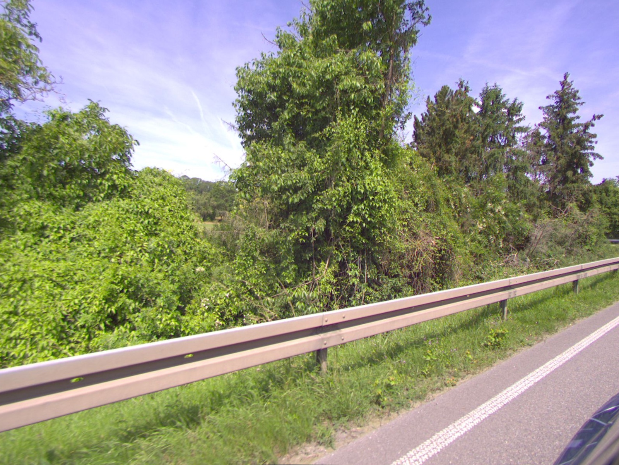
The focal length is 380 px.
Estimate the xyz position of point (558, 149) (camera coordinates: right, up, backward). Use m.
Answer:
(18.00, 5.76, -28.56)

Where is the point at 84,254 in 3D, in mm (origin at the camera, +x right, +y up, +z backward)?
(-3916, -372, -6510)

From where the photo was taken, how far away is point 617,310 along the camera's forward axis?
24.7ft

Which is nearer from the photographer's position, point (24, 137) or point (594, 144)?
point (24, 137)

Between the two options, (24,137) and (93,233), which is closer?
(93,233)

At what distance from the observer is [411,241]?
10.5m

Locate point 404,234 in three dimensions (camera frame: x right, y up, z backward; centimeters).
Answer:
(262, -6, -1080)

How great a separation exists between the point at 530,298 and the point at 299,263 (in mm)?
4705

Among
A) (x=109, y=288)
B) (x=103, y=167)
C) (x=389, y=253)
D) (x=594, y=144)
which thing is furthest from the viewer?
(x=594, y=144)

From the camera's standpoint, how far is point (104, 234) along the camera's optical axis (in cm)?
644

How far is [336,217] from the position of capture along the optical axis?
327 inches

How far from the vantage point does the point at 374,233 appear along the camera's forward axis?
889 cm

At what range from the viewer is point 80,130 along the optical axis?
7.91 meters

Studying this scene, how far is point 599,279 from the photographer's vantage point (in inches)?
437

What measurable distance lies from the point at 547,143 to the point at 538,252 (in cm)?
1084

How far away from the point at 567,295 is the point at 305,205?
6.03 meters

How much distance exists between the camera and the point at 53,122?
24.9ft

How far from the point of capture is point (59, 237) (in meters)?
6.74

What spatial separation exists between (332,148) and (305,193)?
107 cm

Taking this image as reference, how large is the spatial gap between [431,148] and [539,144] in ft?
35.1

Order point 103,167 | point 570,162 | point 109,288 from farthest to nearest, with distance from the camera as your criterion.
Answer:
point 570,162 > point 103,167 > point 109,288

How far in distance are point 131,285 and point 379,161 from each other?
527 cm

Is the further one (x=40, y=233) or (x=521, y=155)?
(x=521, y=155)
